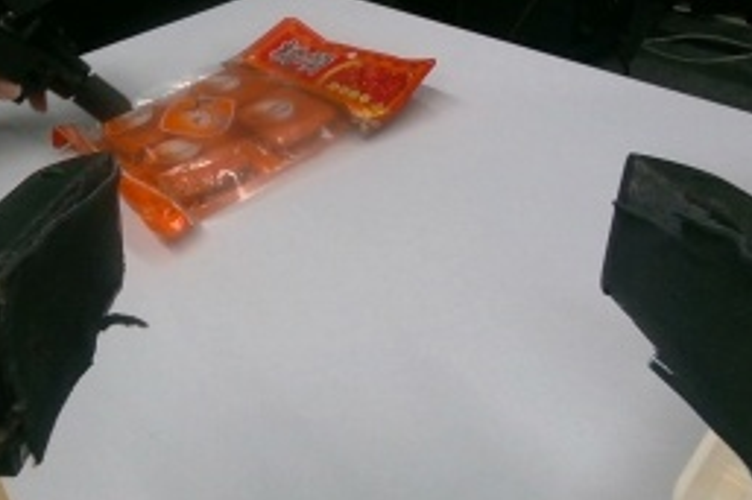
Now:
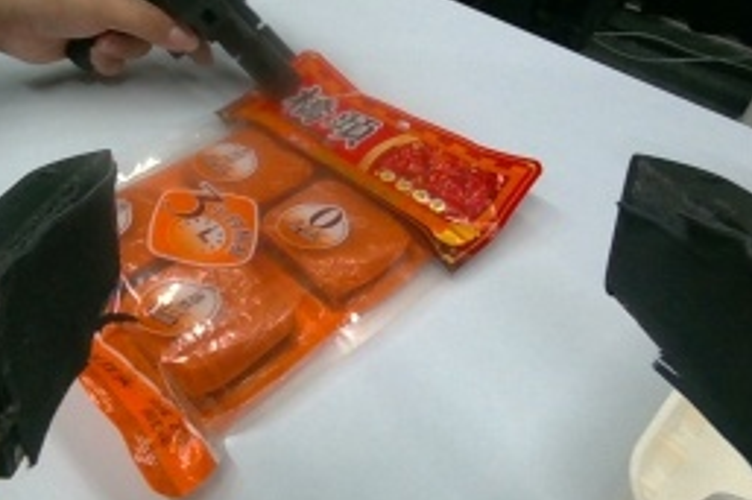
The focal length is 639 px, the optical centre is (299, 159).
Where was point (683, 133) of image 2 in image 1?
[725, 141]
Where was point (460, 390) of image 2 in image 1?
[504, 432]
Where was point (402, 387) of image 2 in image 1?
[443, 433]
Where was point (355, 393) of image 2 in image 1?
[396, 443]
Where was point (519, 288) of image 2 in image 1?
[559, 320]
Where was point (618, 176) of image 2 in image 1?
hidden
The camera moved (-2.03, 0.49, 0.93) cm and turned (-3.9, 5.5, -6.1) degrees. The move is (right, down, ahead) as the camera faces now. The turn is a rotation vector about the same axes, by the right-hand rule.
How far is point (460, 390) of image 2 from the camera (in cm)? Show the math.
Same point in image 1: (504, 432)
Lens distortion: small
Corrected for the turn = (504, 432) rotated by (3.9, -5.5, 6.1) degrees = (408, 392)
Parallax in x = 408 - 460 = -52 px
Pixels from centre = 408 - 299 = 109 px
Depth = (focal length · move right - pixels from centre · move ahead) / parallax = (639 · (-2.03) - 109 · 0.93) / (-52) = (-1297.17 - 101.37) / (-52) = -1398.54 / (-52) = 26.9 cm
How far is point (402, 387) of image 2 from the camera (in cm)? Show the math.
Same point in image 1: (443, 433)
Lens distortion: small
Corrected for the turn = (443, 433) rotated by (3.9, -5.5, 6.1) degrees = (351, 389)
Parallax in x = 351 - 402 = -51 px
Pixels from centre = 351 - 299 = 52 px
Depth = (focal length · move right - pixels from centre · move ahead) / parallax = (639 · (-2.03) - 52 · 0.93) / (-51) = (-1297.17 - 48.36) / (-51) = -1345.53 / (-51) = 26.4 cm
